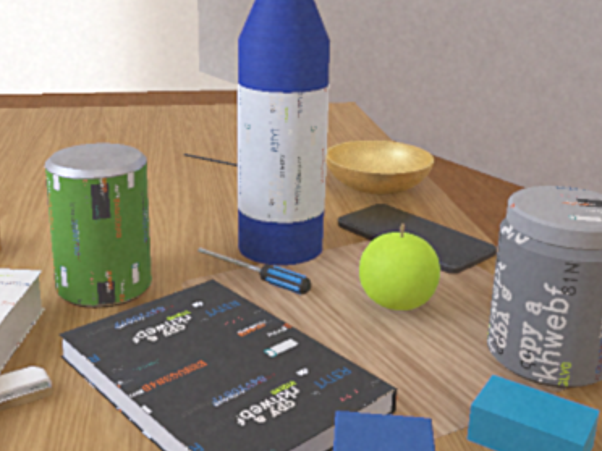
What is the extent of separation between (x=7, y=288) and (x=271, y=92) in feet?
0.795

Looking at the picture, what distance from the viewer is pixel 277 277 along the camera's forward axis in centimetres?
61.7

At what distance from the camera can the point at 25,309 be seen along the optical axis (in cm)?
54.7

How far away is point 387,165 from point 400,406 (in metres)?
0.439

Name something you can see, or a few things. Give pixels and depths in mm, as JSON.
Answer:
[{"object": "screwdriver", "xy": [272, 275], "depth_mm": 619}, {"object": "bottle", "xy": [282, 102], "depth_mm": 605}, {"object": "bowl", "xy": [379, 162], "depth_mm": 886}]

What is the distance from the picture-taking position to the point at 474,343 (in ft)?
1.817

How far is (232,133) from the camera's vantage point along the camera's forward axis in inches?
40.50

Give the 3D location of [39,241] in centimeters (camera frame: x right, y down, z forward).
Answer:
(-23.5, 1.4, 69.4)

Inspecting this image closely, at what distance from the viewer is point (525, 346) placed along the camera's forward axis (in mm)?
500

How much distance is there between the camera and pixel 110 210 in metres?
0.555

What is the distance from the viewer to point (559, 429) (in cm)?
42.9

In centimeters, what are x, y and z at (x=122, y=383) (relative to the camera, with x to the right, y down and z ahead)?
(-10.7, 9.4, 46.7)

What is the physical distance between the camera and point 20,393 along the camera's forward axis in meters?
0.471
